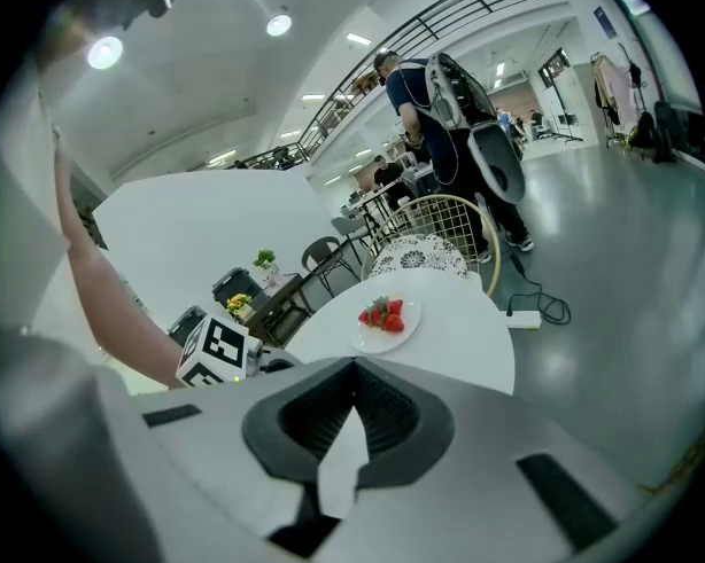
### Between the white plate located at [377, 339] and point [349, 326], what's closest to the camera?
the white plate located at [377, 339]

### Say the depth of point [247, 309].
~1.22 meters

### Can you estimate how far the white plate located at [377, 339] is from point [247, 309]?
~1.26 meters

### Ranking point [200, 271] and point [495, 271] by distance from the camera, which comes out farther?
point [200, 271]

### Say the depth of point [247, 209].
~2.77 meters

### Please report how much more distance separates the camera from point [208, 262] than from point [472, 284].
~2.05 meters

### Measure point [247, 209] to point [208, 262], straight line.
~1.17 meters

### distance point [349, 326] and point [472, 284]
~0.26 meters

